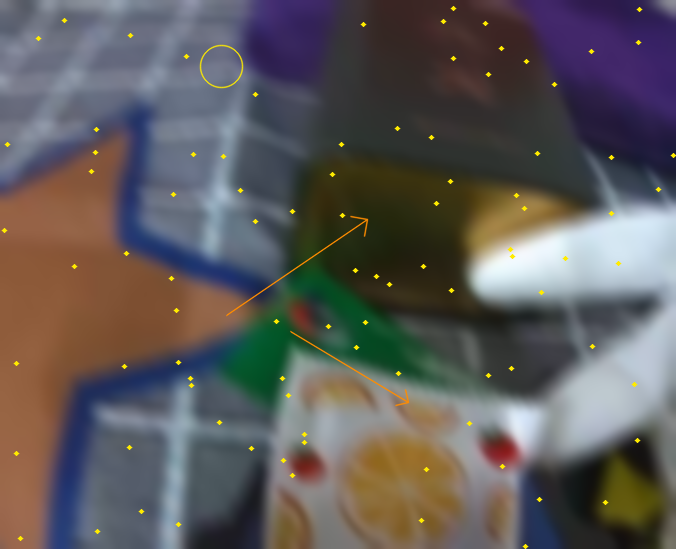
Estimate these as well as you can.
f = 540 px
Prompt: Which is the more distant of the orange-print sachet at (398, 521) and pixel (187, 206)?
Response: pixel (187, 206)

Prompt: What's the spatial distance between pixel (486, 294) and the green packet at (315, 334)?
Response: 0.046 metres

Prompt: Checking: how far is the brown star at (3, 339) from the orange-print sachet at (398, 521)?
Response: 0.124 metres

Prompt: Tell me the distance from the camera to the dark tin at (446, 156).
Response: 0.122 metres

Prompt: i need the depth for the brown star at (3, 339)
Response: 0.138 metres

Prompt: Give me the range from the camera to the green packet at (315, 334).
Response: 0.138 metres

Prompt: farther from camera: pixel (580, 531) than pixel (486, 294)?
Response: no

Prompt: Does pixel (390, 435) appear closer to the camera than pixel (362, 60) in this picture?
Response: yes

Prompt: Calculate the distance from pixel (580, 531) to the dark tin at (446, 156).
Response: 0.086 metres

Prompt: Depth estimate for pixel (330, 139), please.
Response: 0.123 metres

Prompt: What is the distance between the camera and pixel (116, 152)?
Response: 0.189 metres

